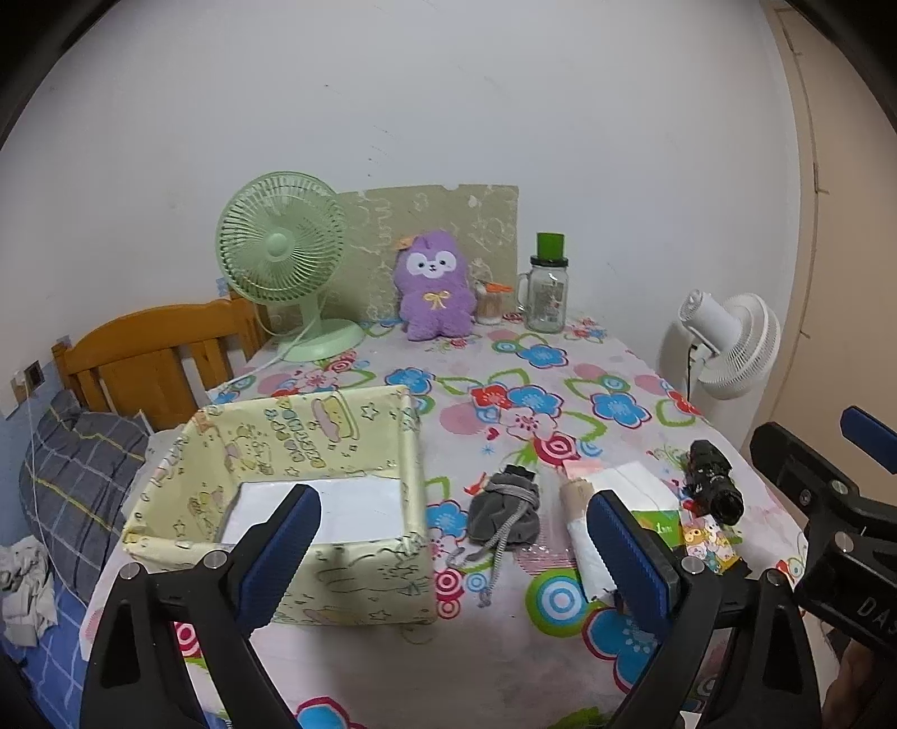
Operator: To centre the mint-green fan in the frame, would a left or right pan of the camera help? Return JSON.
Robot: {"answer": "left"}
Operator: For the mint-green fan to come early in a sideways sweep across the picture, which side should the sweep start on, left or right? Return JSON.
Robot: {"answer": "left"}
